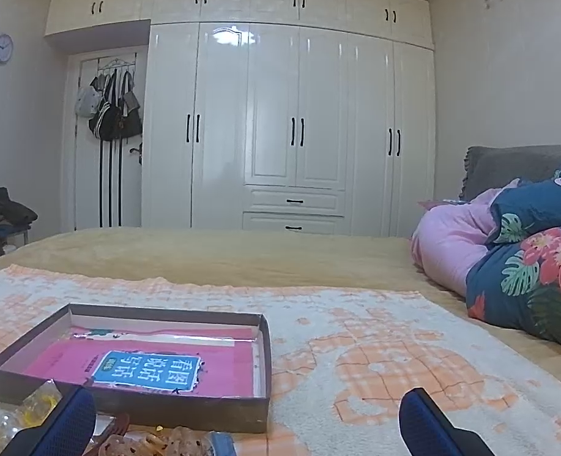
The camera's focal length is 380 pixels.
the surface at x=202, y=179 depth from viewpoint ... 2823 mm
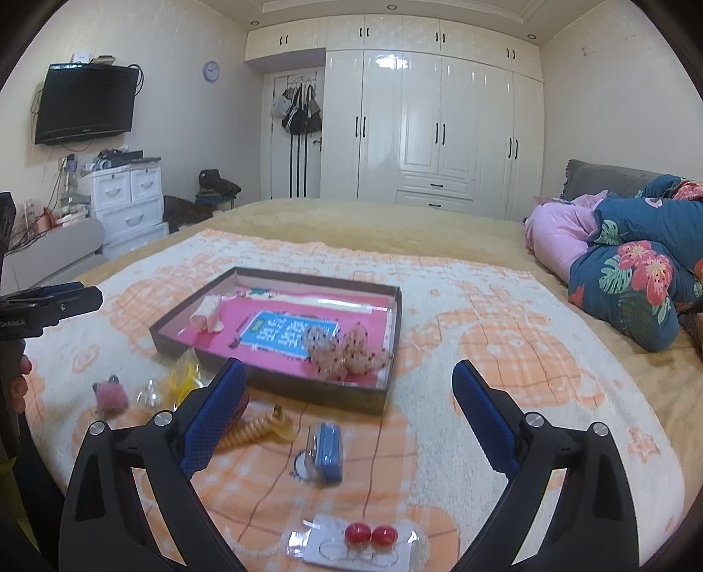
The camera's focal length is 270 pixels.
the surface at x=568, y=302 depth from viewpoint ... 493 mm
